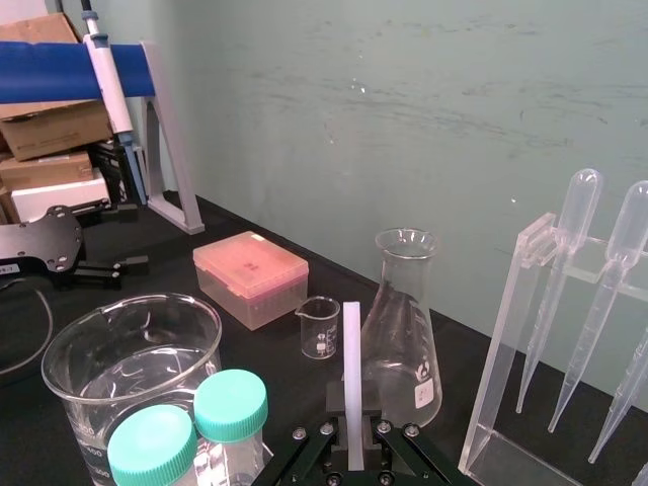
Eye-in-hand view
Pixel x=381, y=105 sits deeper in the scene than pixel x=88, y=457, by 0.52 metres.
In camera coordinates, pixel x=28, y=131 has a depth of 1.47 metres.
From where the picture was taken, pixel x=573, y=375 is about 0.22 metres away.
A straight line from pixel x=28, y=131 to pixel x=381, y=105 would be 1.43 metres long.
